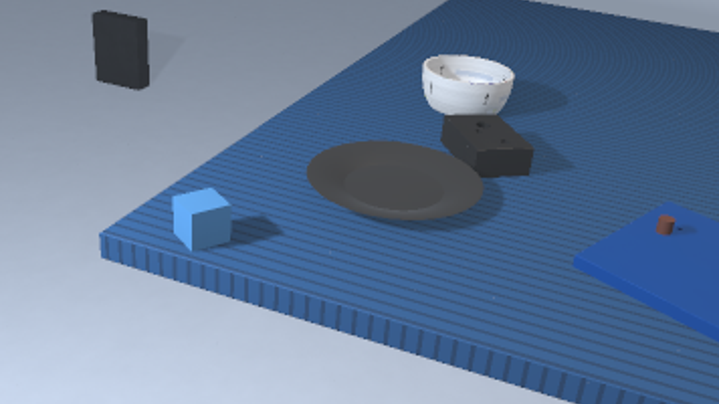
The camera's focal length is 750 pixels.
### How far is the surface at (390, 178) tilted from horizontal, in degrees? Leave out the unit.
0

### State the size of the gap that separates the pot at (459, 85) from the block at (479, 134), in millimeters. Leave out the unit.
59

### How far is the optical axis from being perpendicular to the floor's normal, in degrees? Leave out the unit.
28

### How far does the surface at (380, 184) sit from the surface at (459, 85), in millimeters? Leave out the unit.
253

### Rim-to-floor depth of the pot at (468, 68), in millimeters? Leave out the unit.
49

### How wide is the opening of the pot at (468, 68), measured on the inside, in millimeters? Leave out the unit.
121

